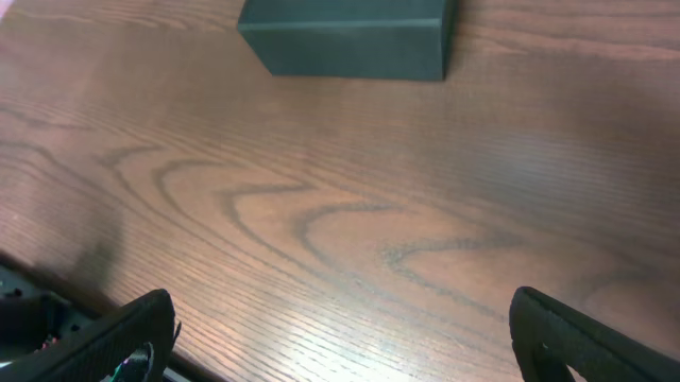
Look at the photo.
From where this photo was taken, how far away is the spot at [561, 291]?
roughly 260 mm
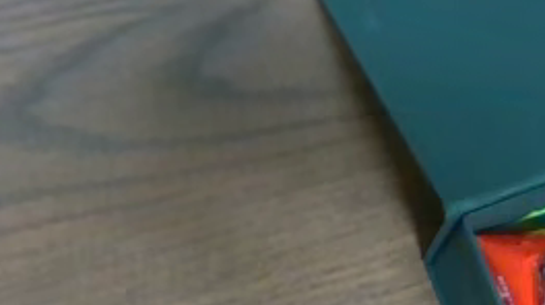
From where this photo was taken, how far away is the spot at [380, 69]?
roughly 299 mm
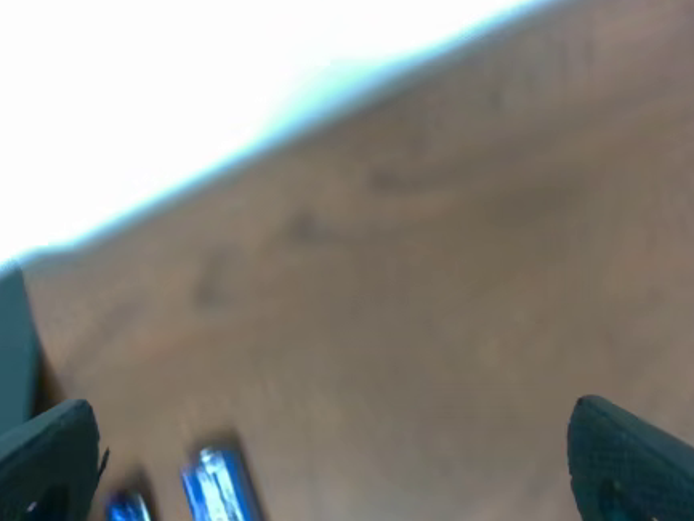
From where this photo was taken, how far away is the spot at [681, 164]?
roughly 393 mm
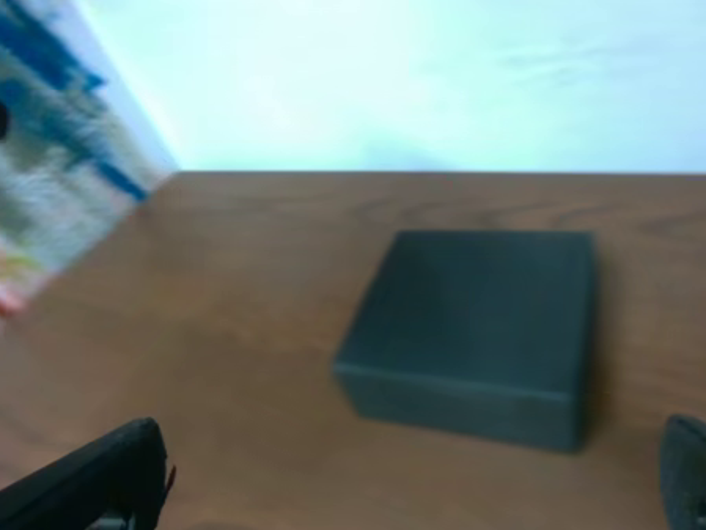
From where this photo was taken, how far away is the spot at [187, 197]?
roughly 1009 mm
